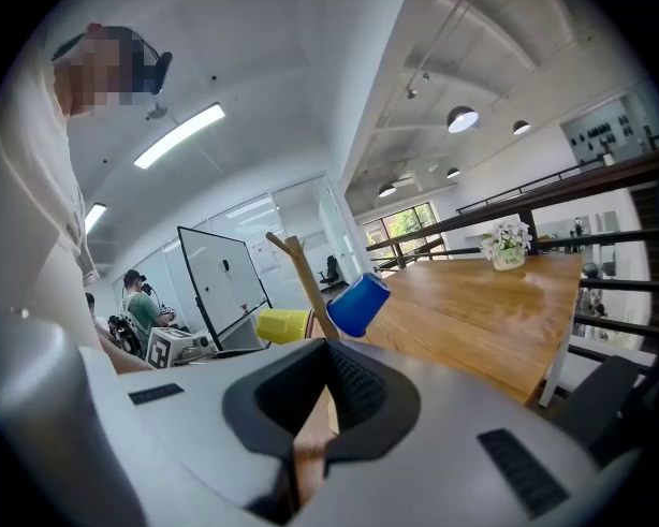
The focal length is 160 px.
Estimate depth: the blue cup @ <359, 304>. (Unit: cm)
21 centimetres.
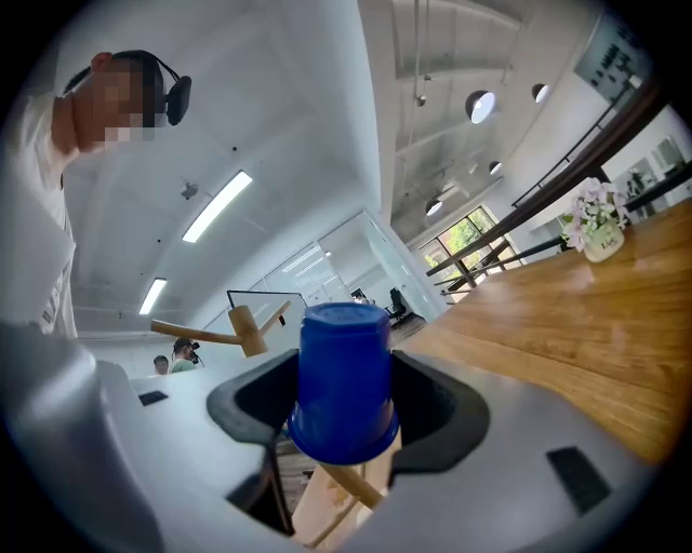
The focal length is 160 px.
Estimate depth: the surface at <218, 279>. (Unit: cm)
289 centimetres.
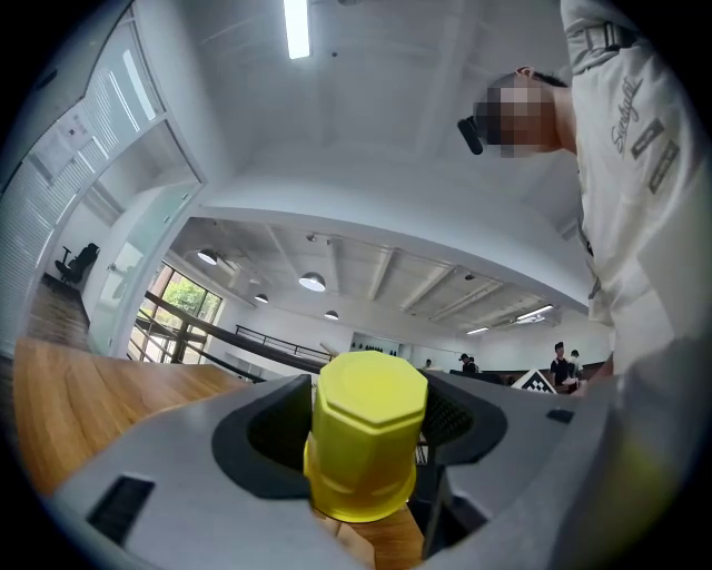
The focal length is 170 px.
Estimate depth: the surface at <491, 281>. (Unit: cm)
381 centimetres.
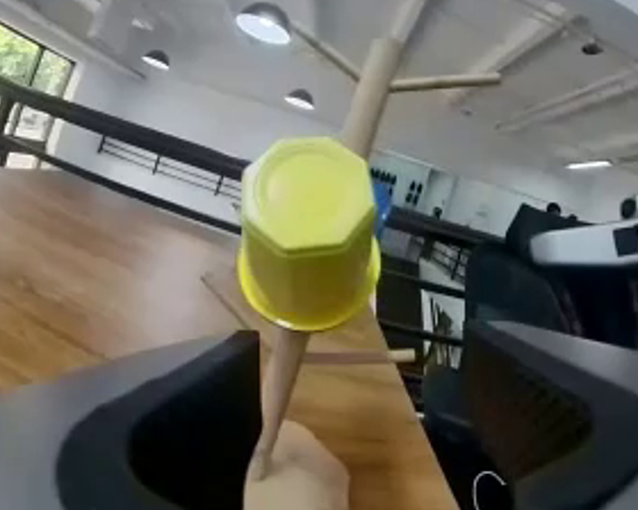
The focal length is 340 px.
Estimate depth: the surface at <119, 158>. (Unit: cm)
664 centimetres.
